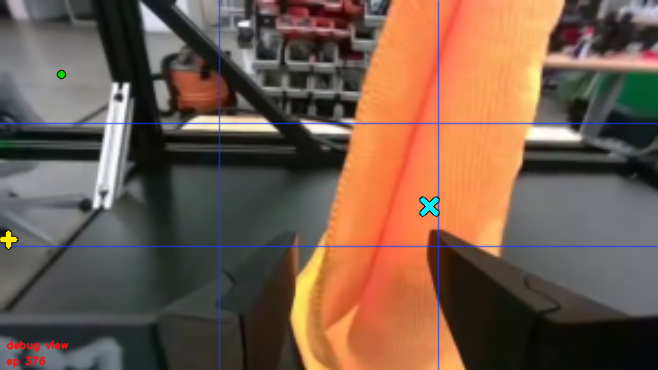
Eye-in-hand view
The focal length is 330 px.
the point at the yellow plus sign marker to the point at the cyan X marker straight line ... 193 centimetres
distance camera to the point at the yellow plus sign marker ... 142 centimetres
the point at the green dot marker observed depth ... 324 centimetres
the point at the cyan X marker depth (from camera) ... 12 centimetres
